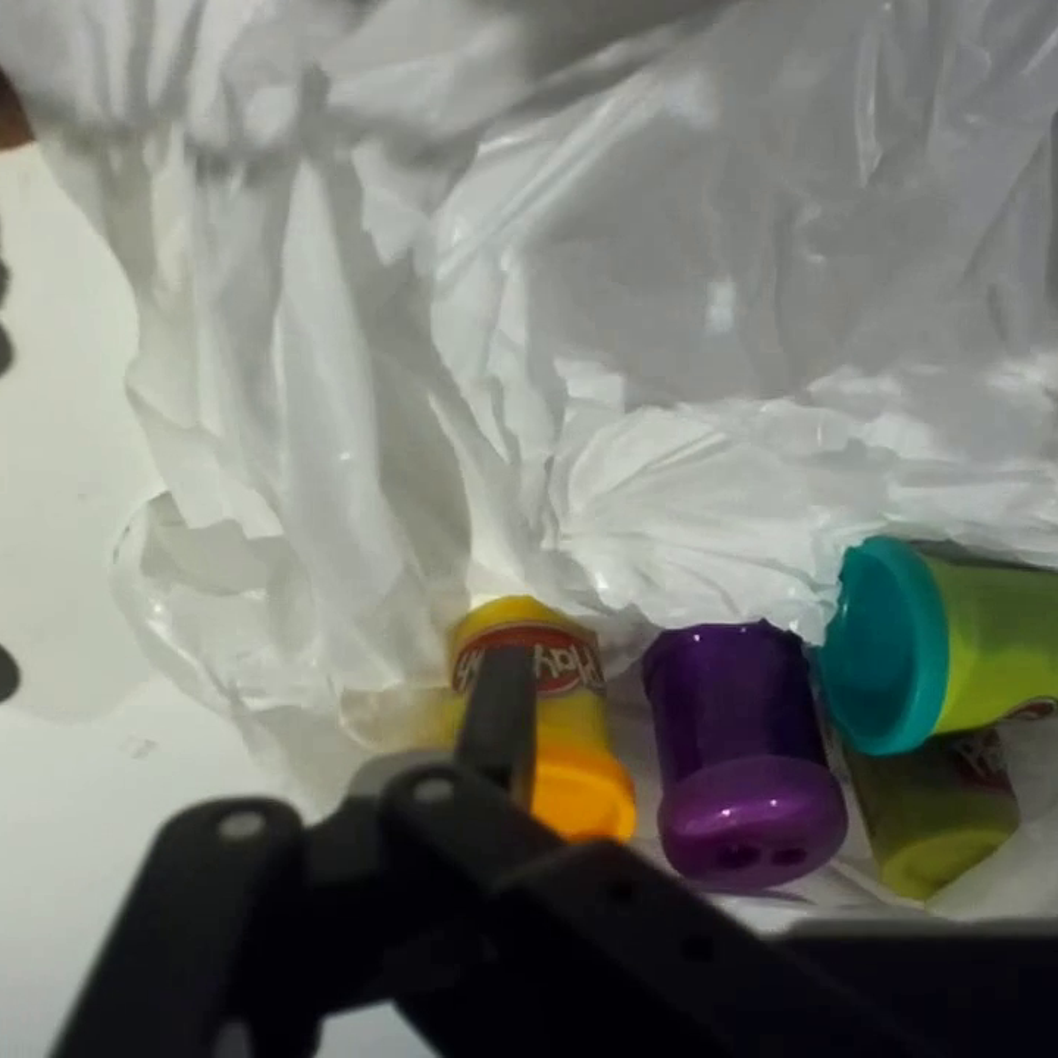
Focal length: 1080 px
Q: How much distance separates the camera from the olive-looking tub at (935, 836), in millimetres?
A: It's about 256 millimetres away.
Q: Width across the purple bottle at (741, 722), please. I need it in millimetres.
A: About 41 millimetres across.
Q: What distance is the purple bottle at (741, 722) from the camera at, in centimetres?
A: 25.6 centimetres from the camera.
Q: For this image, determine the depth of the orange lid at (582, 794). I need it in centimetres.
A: Maybe 24.2 centimetres.
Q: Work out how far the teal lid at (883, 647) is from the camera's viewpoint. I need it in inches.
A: 9.7 inches, roughly.
